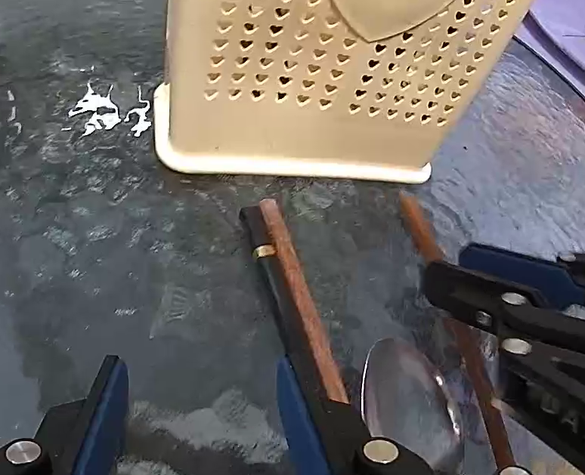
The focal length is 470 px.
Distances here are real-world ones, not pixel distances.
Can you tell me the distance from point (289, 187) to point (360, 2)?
0.086m

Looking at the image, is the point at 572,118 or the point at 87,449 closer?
the point at 87,449

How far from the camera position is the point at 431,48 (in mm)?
161

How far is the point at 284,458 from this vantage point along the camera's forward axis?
0.129 metres

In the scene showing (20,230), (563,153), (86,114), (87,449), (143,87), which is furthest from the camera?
(563,153)

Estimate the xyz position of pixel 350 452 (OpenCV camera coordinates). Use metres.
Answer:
(0.012, 0.039, 0.079)

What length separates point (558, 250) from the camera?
23.6cm

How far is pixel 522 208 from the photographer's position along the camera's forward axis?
248mm

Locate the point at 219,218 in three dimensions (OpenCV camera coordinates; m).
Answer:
(-0.028, -0.007, 0.178)

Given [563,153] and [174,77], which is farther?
[563,153]

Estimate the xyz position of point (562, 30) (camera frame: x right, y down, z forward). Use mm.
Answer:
(476, -342, 635)

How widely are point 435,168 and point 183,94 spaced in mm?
144

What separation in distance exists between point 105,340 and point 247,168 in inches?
3.61

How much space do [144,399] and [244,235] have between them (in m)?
0.074

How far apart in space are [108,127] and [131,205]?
48 mm

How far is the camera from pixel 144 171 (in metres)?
0.182

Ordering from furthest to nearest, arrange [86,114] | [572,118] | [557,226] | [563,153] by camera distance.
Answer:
[572,118], [563,153], [557,226], [86,114]

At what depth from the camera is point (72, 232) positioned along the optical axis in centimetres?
15.4

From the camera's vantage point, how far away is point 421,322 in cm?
17.5

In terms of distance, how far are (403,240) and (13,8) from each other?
0.924ft

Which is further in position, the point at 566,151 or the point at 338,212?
the point at 566,151

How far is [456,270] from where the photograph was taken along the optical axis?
0.163 meters

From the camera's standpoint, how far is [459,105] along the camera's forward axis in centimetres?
19.0
